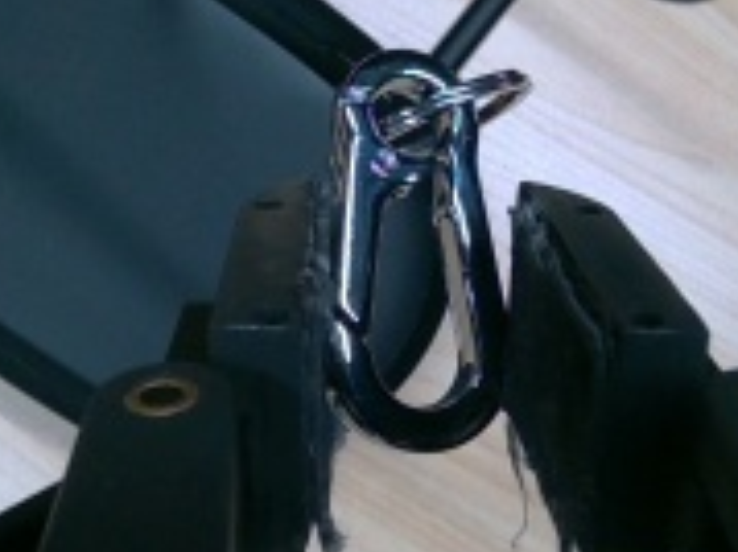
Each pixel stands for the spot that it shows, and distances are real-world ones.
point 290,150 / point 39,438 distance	12.8 cm
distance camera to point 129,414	6.8 cm
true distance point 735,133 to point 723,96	1.5 cm
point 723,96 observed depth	34.9 cm
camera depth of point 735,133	34.9 cm
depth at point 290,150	31.3 cm
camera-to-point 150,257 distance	30.3 cm
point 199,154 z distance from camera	30.8 cm
